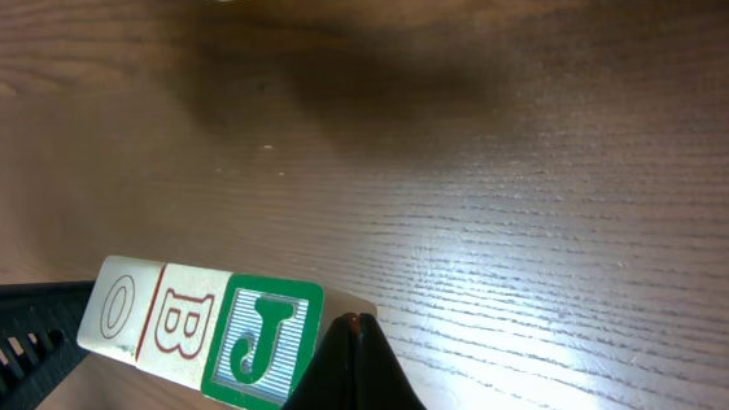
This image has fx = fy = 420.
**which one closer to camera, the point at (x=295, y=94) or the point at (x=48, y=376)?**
The point at (x=48, y=376).

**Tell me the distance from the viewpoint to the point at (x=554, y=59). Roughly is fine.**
17 cm.

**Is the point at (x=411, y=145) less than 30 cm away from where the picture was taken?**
Yes.

